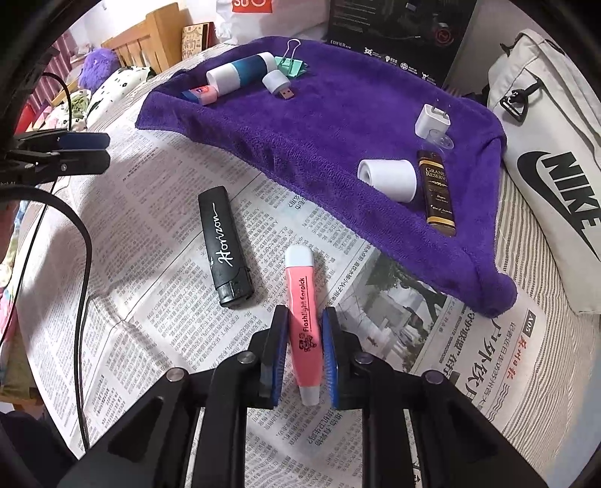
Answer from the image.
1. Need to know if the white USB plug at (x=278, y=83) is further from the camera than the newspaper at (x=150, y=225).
Yes.
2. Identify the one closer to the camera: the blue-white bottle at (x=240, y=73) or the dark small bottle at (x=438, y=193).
dark small bottle
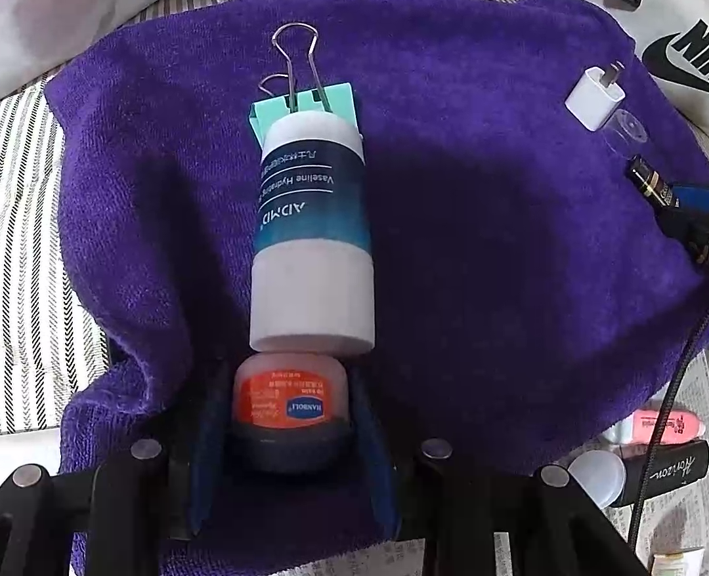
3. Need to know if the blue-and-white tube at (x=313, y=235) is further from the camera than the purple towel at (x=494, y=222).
No.
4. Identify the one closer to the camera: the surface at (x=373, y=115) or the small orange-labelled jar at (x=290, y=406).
small orange-labelled jar at (x=290, y=406)
